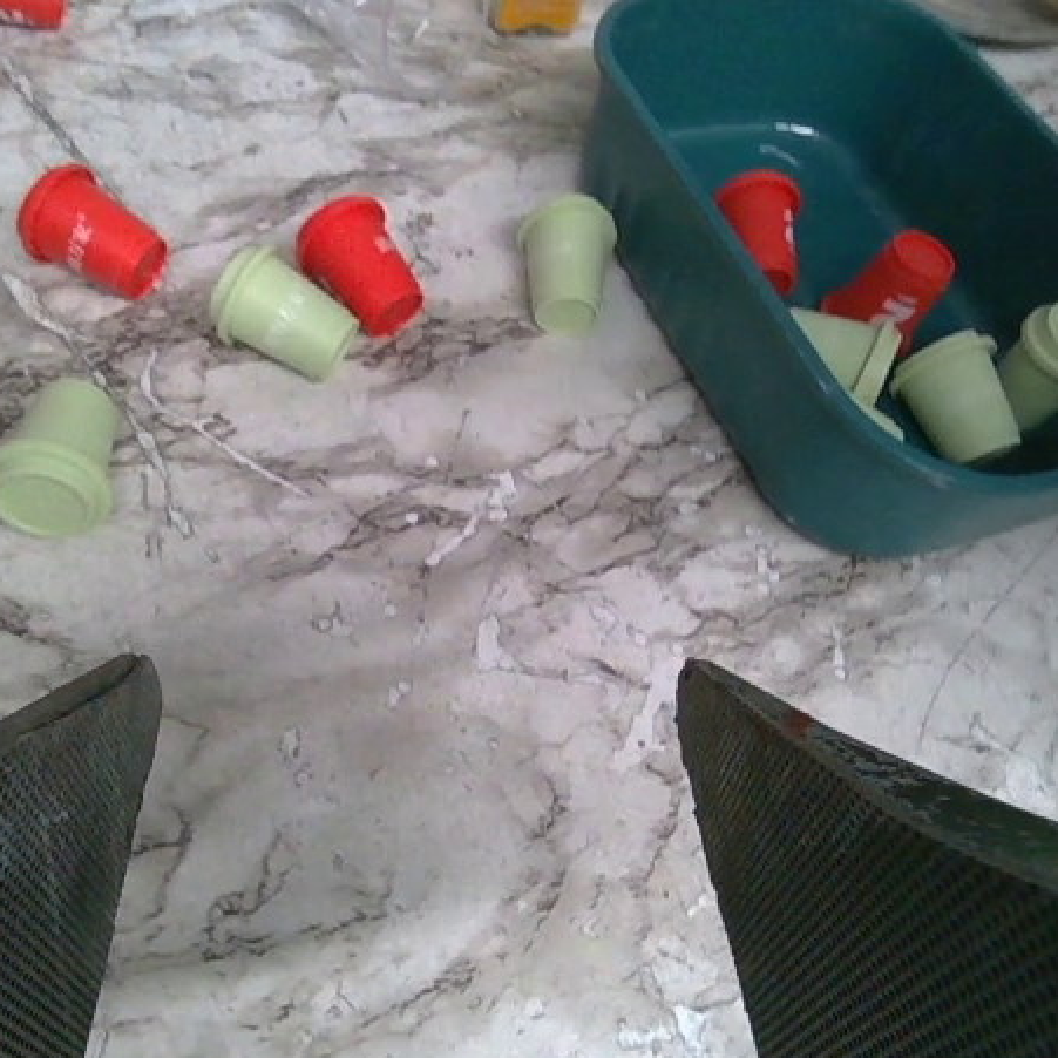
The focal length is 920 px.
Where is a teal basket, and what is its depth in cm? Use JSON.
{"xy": [850, 95], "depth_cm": 40.6}
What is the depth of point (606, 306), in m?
0.358
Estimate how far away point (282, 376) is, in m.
0.320
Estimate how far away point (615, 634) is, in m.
0.288
